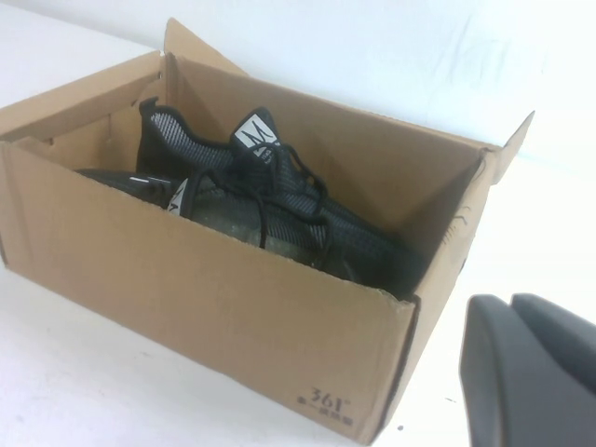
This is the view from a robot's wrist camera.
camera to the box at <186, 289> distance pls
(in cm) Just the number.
35.1
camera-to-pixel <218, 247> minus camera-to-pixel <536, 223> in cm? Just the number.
-27.1
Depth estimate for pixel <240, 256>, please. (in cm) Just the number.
31.2
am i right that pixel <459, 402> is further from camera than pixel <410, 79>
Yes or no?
no
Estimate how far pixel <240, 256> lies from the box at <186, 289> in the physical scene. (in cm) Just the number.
5.8
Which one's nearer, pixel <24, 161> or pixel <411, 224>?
pixel <24, 161>
